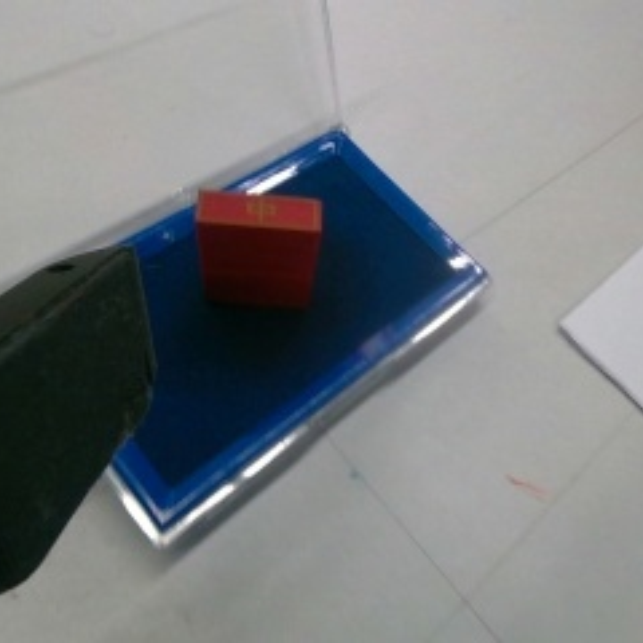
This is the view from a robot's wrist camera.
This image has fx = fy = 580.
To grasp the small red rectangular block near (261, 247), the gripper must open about 33 millimeters.
